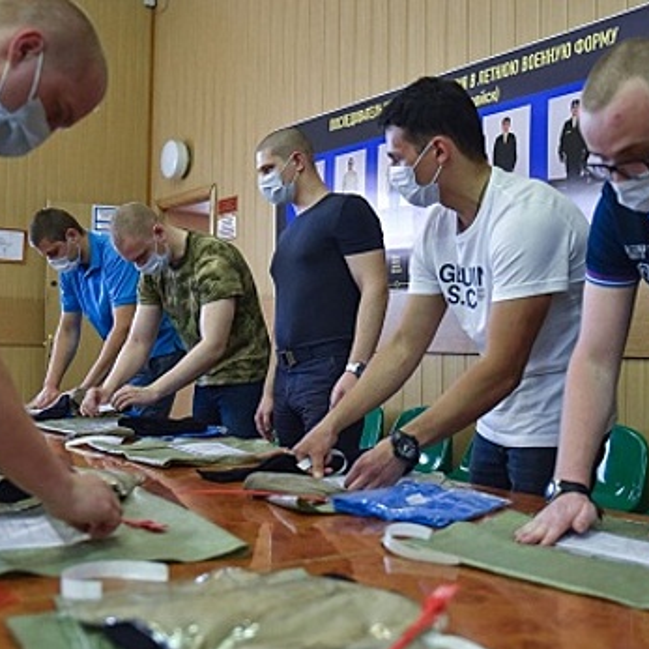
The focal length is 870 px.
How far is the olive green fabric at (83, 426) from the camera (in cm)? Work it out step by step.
Endpoints: (34, 423), (123, 418)
True size ≈ 26.0 cm
Apparent size = √((123 − 34)² + (423 − 418)²) = 89 px
Depth = focal length × true size / apparent size = 870 × 26.0 / 89 = 254.2 cm
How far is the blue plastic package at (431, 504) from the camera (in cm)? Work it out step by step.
Endpoints: (341, 493), (491, 513)
True size ≈ 24.5 cm
Apparent size = √((491 − 341)² + (513 − 493)²) = 151 px
Depth = focal length × true size / apparent size = 870 × 24.5 / 151 = 141.2 cm
